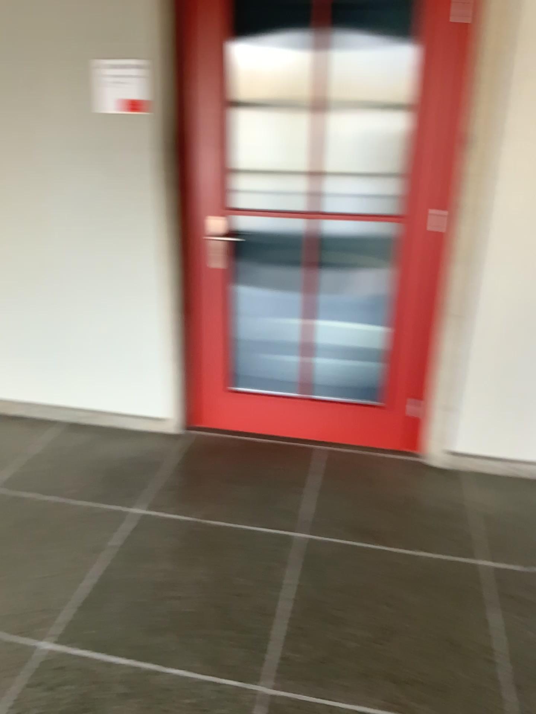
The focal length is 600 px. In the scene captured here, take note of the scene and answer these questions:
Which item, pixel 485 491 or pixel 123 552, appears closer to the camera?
pixel 123 552

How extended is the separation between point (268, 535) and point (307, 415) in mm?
783

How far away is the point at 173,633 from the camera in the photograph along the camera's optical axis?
6.02ft

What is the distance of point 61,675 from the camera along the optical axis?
5.56ft

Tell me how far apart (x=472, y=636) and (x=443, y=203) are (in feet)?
5.33

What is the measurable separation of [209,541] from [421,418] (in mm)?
1185

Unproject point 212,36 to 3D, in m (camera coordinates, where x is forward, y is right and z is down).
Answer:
(2.44, -0.23, -1.30)

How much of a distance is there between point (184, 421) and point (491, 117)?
1947mm

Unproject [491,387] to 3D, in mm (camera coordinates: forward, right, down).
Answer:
(2652, 980, 145)

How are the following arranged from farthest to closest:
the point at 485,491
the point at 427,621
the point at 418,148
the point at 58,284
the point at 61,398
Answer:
the point at 61,398 > the point at 58,284 > the point at 485,491 > the point at 418,148 > the point at 427,621

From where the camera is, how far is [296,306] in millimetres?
3893

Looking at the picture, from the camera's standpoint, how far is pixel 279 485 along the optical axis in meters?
2.62

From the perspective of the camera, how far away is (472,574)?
2.12 metres

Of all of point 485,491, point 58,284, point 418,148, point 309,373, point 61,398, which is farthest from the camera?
point 309,373

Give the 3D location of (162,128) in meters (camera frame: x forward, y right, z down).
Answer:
(2.55, -0.46, -0.96)

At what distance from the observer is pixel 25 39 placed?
2.56 m

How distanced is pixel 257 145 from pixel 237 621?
187 cm

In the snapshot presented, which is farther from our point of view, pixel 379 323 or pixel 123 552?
pixel 379 323

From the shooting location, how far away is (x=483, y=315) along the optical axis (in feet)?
8.34

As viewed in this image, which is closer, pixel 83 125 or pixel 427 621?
pixel 427 621

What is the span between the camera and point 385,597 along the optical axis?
2014mm

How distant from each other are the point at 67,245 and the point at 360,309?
178cm

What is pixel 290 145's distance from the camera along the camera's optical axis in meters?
2.55
